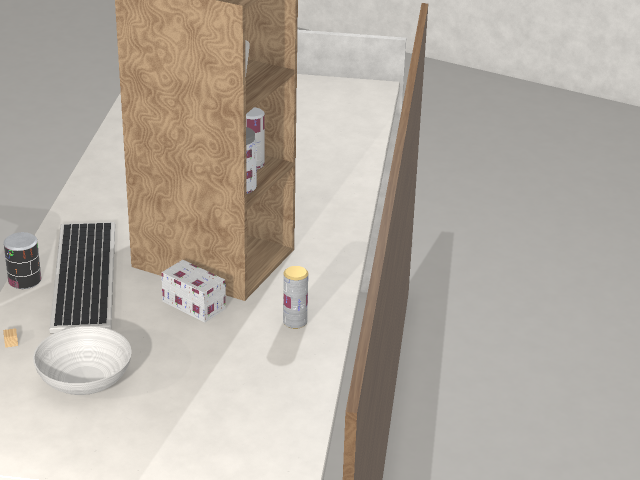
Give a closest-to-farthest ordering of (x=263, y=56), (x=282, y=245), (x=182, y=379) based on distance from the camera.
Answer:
(x=182, y=379) → (x=263, y=56) → (x=282, y=245)

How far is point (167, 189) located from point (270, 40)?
0.395m

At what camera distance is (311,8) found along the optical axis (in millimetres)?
6177

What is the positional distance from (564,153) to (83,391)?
303.6 centimetres

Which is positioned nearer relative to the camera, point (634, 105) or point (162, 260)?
point (162, 260)

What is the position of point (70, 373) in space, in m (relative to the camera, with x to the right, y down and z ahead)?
(-0.512, 0.274, 2.756)

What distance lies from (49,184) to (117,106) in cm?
123.7

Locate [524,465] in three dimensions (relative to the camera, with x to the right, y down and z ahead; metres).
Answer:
(0.563, 0.620, 3.698)

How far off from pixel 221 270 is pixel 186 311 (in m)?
0.122

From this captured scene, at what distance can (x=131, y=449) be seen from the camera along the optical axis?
8.422 feet

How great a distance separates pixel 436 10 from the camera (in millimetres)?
5872

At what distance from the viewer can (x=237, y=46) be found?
2.680m

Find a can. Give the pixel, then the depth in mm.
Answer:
[22,260], 2975 mm

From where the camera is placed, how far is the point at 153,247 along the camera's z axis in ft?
9.994

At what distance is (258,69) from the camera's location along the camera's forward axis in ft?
9.601

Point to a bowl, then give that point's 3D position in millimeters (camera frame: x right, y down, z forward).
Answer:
[82, 359], at (-493, 248, 2790)

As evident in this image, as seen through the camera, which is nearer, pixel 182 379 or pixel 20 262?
pixel 182 379

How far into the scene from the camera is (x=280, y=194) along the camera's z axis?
10.208 ft

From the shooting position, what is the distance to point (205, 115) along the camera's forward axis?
279.9cm
